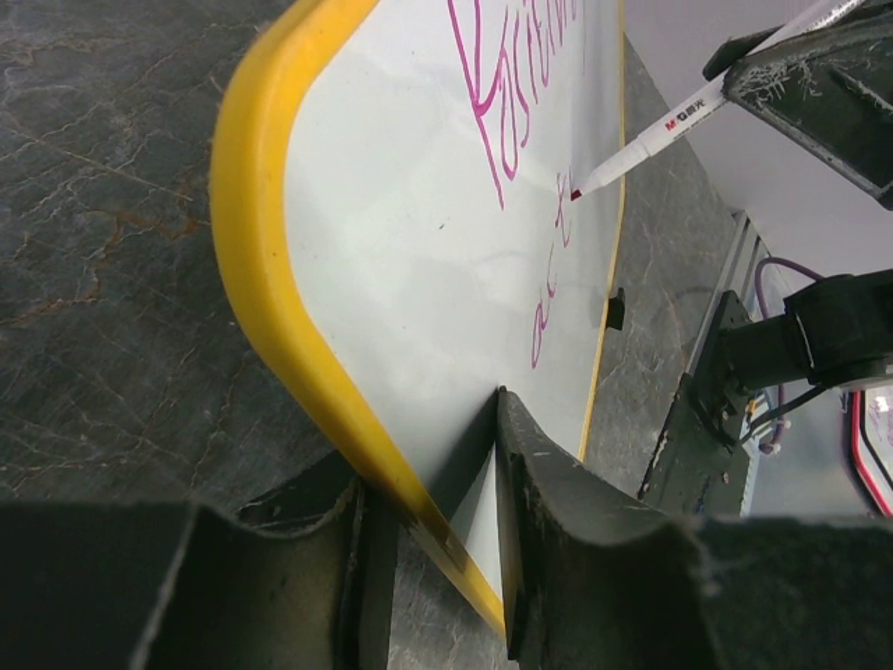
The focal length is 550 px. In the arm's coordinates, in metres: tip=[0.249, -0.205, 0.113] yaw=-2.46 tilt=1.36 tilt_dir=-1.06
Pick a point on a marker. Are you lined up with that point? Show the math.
Marker: pixel (684, 119)
Spot straight below the gripper: (446, 407)
Error right in the picture ≈ 0.076 m
Error up in the picture ≈ 0.114 m
Picture right, in the arm's axes = (cos(yaw), sin(yaw)) = (cos(-2.46), sin(-2.46)) = (-0.777, -0.630)
Picture up, in the arm's axes = (-sin(yaw), cos(yaw)) = (0.630, -0.777)
Move = error right * picture right + error up * picture up = 0.076 * (-0.777, -0.630) + 0.114 * (0.630, -0.777) = (0.013, -0.136) m
New position = tip + move = (0.249, -0.205) + (0.013, -0.136) = (0.262, -0.341) m
Length of the move = sqrt(0.013^2 + (-0.136)^2) = 0.137 m
Lined up (within 0.02 m)? 0.137 >= 0.02, so no
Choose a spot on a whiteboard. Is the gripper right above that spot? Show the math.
Whiteboard: pixel (451, 272)
Spot straight below the gripper: (446, 407)
Error right in the picture ≈ -0.029 m
Error up in the picture ≈ 0.013 m
Picture right, in the arm's axes = (cos(yaw), sin(yaw)) = (cos(-2.46), sin(-2.46)) = (-0.777, -0.630)
Picture up, in the arm's axes = (-sin(yaw), cos(yaw)) = (0.630, -0.777)
Move = error right * picture right + error up * picture up = -0.029 * (-0.777, -0.630) + 0.013 * (0.630, -0.777) = (0.031, 0.008) m
New position = tip + move = (0.249, -0.205) + (0.031, 0.008) = (0.280, -0.197) m
Length of the move = sqrt(0.031^2 + 0.008^2) = 0.032 m
Lined up (within 0.02 m)? 0.032 >= 0.02, so no
